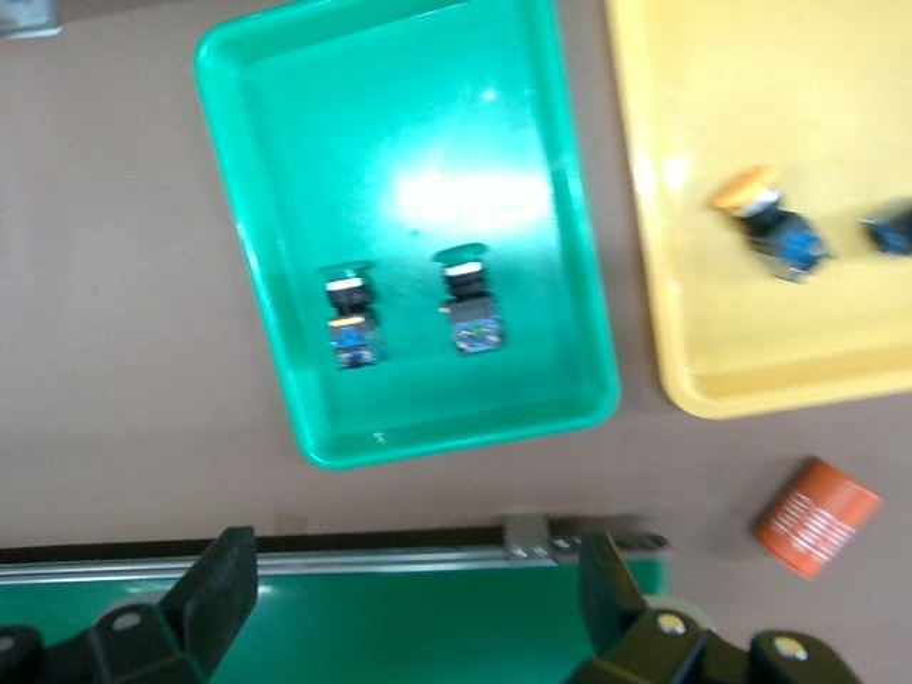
Query: Let me know the depth of the orange can.
Options: 40 centimetres | 78 centimetres | 56 centimetres
Result: 40 centimetres
Query: What is the longest measurement of the orange can?
Options: 33 centimetres | 4 centimetres | 8 centimetres | 16 centimetres
Result: 8 centimetres
